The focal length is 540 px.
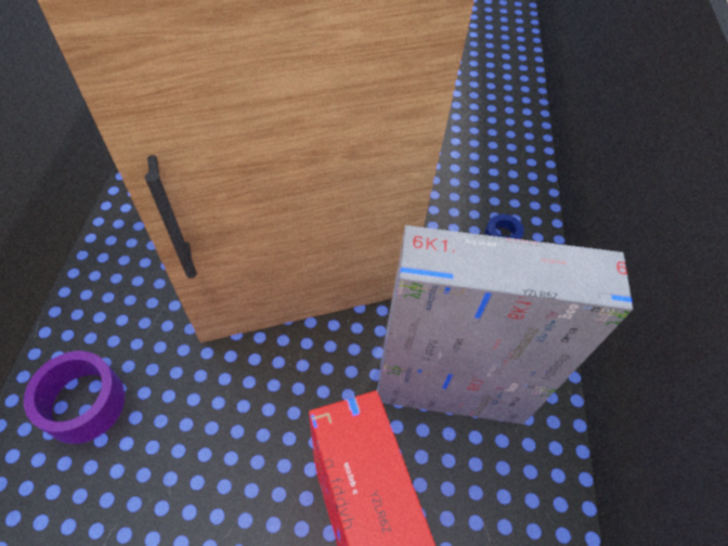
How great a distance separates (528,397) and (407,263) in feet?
0.83

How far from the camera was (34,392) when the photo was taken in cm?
60.5

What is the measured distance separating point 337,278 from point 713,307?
0.39m

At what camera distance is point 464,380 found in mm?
579

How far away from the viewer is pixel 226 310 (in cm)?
65.2

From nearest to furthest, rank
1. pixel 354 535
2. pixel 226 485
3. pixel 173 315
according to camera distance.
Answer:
pixel 354 535 < pixel 226 485 < pixel 173 315

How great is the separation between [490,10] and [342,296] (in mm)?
797

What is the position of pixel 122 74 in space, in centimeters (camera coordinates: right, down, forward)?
(-16.7, -13.7, 36.4)

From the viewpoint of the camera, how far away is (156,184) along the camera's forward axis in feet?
1.34

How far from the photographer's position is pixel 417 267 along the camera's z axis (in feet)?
1.43

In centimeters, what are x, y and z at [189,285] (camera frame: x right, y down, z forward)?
(-19.4, 1.4, 58.8)

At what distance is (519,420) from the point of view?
656mm

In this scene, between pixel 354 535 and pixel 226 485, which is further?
pixel 226 485

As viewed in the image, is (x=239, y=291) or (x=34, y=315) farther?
(x=34, y=315)

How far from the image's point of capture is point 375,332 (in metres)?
0.72

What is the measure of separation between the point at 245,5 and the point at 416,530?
0.39 meters

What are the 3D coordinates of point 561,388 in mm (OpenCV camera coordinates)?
(250, 146, 693)

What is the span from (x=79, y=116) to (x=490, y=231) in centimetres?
94.3

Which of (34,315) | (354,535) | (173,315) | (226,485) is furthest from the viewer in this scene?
(34,315)

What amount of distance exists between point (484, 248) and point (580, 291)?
0.264 feet

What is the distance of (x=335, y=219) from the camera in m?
0.57

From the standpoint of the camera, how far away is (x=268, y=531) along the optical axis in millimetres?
584
